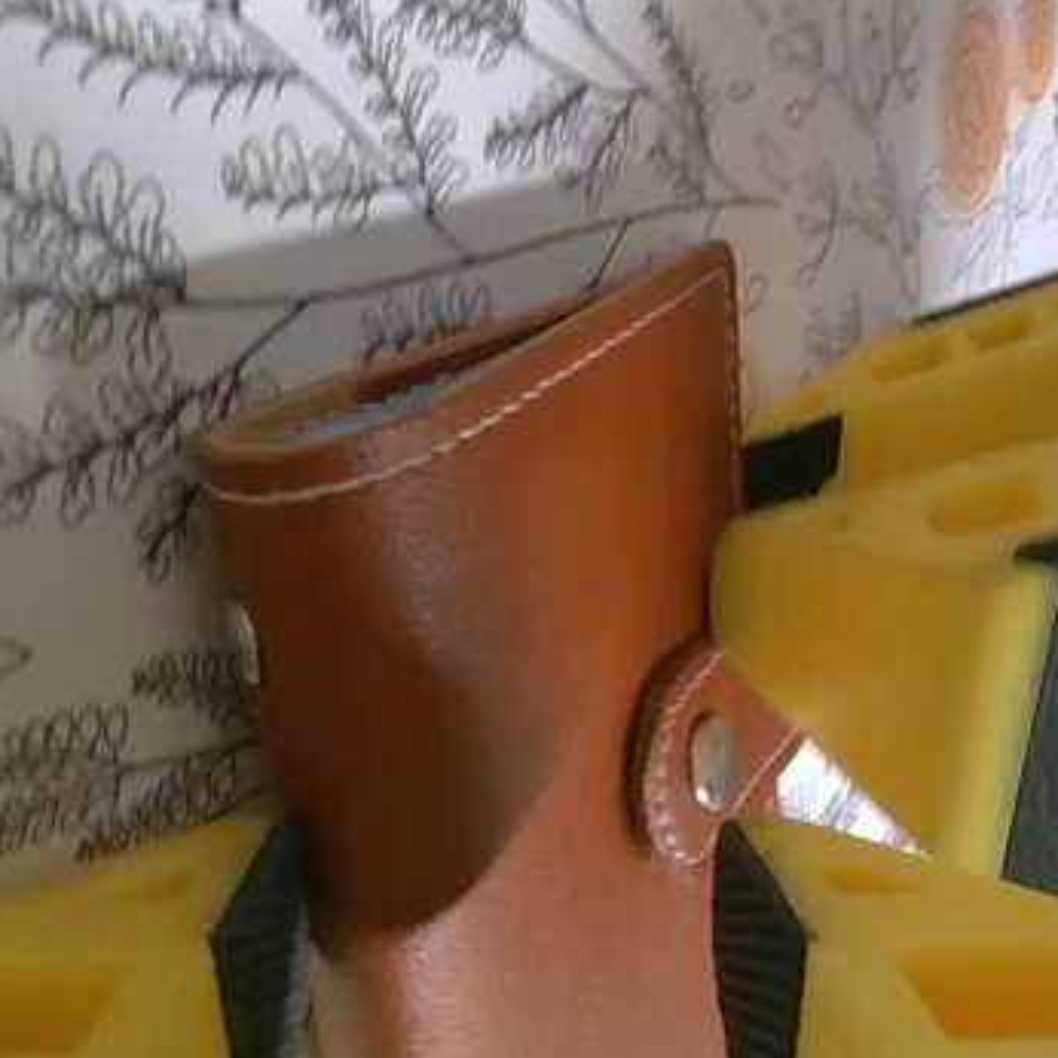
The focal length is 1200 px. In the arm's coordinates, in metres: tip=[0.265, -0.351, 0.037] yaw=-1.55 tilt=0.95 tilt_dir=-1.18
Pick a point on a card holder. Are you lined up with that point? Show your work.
Card holder: at (481, 591)
Going straight down, the gripper lands at: (473, 857)
Gap right in the picture ≈ 0.000 m
Gap up in the picture ≈ 0.022 m
Picture right, in the arm's axes = (cos(yaw), sin(yaw)) = (cos(-1.55), sin(-1.55)) = (0.021, -1.000)
Picture up, in the arm's axes = (-sin(yaw), cos(yaw)) = (1.000, 0.021)
Move = gap right * picture right + gap up * picture up = 0.000 * (0.021, -1.000) + 0.022 * (1.000, 0.021) = (0.022, 0.000) m
Target = tip + move = (0.265, -0.351) + (0.022, 0.000) = (0.287, -0.351) m
Distance to move = sqrt(0.022^2 + 0.000^2) = 0.022 m
Lined up (within 0.02 m)? 0.022 >= 0.02, so no
